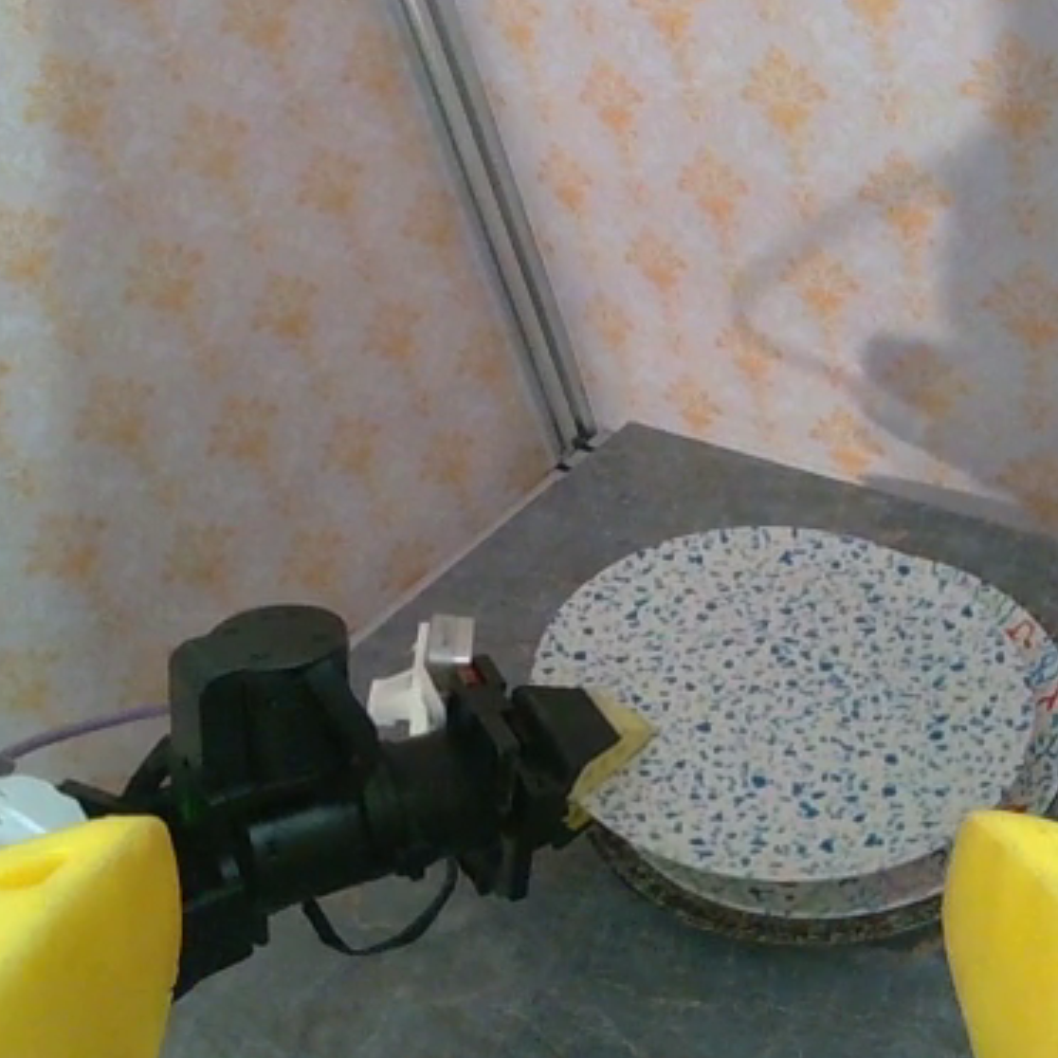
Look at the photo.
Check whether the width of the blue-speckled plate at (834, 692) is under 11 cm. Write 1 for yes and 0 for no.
0
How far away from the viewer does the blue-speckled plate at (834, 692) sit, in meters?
0.571
